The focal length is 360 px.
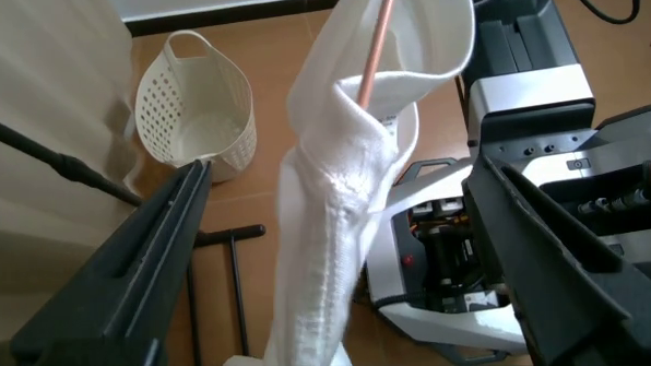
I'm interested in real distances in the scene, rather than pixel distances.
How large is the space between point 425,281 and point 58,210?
3.238 ft

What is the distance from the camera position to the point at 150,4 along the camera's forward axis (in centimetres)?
142.6

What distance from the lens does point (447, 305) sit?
1053 millimetres

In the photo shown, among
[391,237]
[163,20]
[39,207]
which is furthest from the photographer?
[163,20]

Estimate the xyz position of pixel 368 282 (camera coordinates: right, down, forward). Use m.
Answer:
(0.126, 0.293, 1.049)

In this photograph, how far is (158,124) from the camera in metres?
1.23

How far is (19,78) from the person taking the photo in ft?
2.32

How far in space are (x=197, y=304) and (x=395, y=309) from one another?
68.4 centimetres

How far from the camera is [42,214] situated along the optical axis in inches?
29.74

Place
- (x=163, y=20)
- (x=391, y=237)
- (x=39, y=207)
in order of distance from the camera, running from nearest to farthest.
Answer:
(x=39, y=207)
(x=391, y=237)
(x=163, y=20)

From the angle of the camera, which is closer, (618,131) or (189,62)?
(618,131)

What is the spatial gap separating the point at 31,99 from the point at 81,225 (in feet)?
1.07

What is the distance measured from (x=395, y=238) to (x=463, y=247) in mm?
196

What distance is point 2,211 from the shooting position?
65.6 centimetres

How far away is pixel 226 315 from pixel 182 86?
82.1 cm

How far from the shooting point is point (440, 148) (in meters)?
1.39

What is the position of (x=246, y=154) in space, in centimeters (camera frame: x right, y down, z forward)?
(-28.0, -10.1, 124.5)

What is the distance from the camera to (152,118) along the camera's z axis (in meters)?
1.20

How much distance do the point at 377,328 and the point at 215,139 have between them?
2.983 ft

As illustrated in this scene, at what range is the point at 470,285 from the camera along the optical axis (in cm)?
104.2

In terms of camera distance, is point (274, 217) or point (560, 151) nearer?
point (560, 151)

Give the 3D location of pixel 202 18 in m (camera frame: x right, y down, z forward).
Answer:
(-0.533, -0.715, 1.514)

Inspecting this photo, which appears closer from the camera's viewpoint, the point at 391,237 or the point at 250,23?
the point at 391,237
